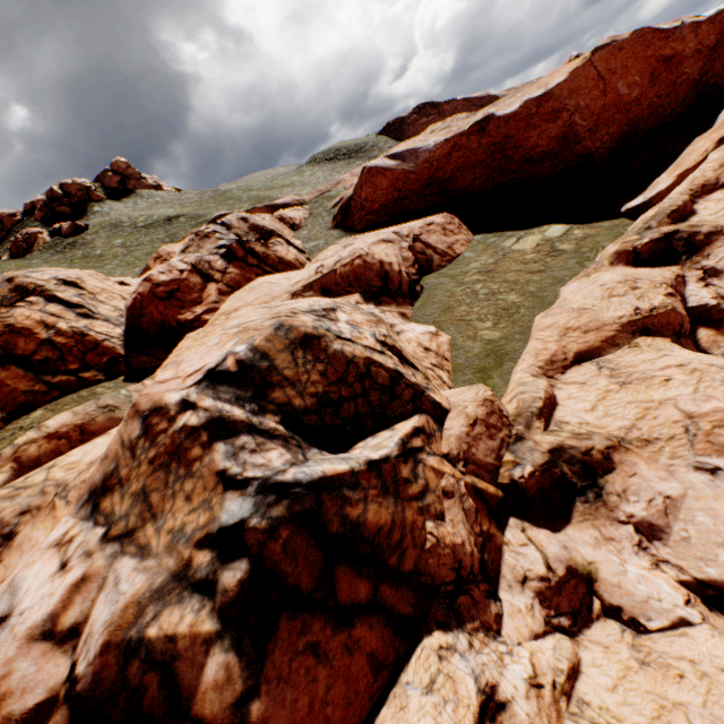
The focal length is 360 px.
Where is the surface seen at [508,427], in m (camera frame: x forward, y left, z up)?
(10.93, -4.42, -1.96)

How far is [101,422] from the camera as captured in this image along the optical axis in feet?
55.8

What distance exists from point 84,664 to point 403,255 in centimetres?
2255

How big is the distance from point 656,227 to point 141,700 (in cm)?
2347

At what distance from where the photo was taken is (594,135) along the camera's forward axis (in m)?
30.8

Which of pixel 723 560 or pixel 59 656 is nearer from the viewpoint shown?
pixel 59 656

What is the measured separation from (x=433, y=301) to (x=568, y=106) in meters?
22.2

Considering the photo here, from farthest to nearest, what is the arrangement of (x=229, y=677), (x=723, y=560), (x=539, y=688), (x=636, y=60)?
(x=636, y=60) → (x=723, y=560) → (x=539, y=688) → (x=229, y=677)

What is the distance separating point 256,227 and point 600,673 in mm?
33011

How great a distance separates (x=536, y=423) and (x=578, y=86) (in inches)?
1247

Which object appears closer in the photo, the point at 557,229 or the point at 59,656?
the point at 59,656

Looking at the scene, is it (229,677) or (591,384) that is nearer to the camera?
(229,677)

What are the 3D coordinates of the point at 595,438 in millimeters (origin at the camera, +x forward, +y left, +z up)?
(10016, -6463, -2113)

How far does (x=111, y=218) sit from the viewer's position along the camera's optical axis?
6088 cm

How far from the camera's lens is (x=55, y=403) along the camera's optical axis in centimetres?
2169

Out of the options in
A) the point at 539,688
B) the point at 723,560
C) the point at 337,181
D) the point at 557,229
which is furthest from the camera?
the point at 337,181

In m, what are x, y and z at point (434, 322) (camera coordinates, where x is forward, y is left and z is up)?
(19.52, -3.93, 2.10)

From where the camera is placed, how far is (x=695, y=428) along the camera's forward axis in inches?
359

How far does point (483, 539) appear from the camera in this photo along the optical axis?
341 inches

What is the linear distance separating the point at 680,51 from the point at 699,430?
38.2m

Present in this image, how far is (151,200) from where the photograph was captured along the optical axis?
68.4m

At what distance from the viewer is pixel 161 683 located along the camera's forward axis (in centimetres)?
549

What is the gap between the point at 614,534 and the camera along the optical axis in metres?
8.70
